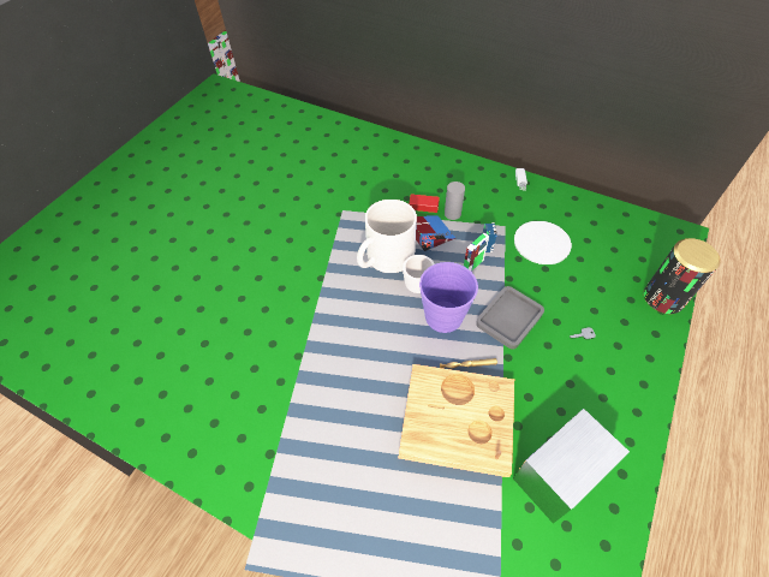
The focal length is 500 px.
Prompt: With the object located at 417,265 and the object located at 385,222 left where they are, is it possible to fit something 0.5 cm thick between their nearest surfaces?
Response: Yes.

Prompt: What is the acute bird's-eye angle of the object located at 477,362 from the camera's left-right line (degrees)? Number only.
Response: 5

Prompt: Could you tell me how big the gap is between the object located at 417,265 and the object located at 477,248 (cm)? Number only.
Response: 5.6

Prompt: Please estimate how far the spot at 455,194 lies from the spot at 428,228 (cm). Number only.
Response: 8.0

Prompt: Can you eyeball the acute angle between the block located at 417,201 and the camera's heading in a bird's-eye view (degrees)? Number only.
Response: 79

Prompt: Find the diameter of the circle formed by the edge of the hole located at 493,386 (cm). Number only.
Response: 1.6

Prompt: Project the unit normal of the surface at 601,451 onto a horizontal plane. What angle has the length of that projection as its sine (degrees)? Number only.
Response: 0

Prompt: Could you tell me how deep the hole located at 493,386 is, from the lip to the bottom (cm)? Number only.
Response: 0.3

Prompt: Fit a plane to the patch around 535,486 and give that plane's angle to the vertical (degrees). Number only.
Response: 0

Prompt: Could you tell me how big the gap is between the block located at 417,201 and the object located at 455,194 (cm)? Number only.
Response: 1.3

